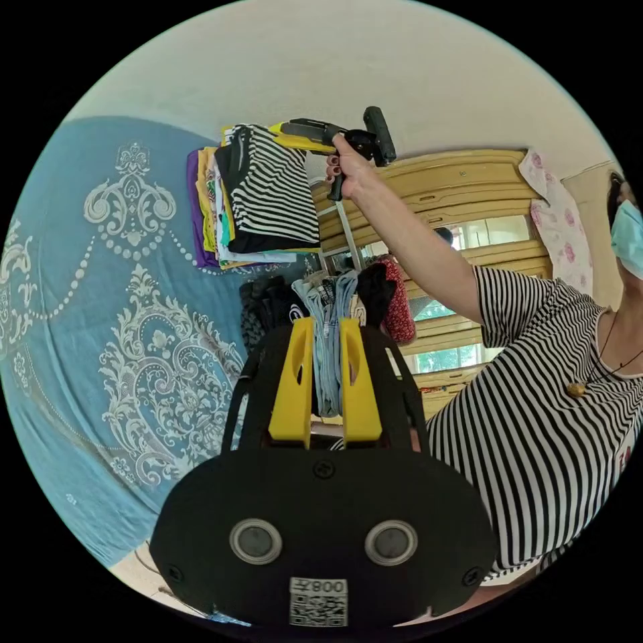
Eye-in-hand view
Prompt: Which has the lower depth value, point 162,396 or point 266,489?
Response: point 266,489

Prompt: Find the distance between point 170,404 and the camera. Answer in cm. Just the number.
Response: 20.9

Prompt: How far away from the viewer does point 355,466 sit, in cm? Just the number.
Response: 4.7

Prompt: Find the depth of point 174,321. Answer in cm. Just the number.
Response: 23.6

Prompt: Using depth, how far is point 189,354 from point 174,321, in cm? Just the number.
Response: 5.9

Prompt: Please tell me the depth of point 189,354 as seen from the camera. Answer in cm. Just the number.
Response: 25.6

